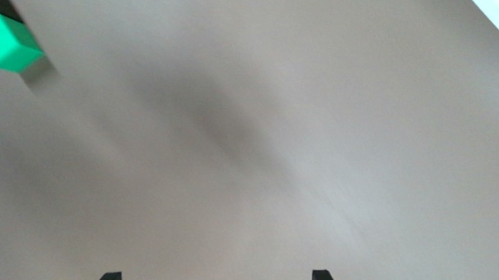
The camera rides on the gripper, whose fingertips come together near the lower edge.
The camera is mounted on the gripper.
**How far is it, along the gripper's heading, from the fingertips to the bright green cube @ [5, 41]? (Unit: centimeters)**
The bright green cube @ [5, 41]: 14.6 centimeters.

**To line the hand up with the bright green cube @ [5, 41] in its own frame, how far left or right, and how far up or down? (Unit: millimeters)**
Go 200 millimeters to the left and 151 millimeters up.

